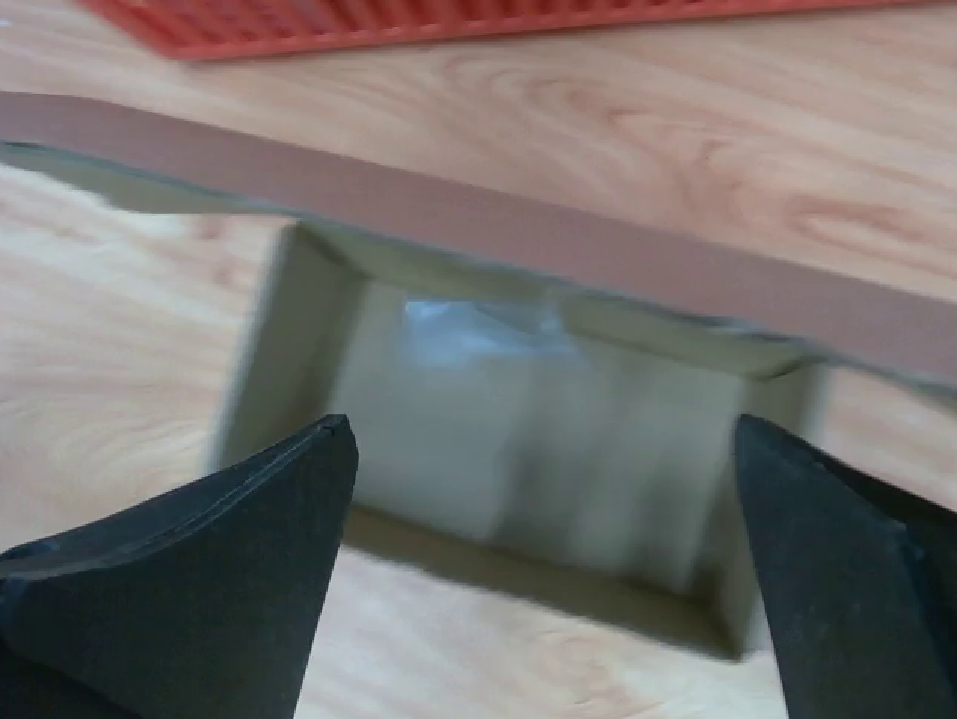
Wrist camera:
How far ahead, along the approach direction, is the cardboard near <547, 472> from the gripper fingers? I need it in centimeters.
4.4 centimeters.
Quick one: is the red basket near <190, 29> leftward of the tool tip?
Yes.
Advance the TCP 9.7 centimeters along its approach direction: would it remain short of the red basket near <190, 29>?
Yes.
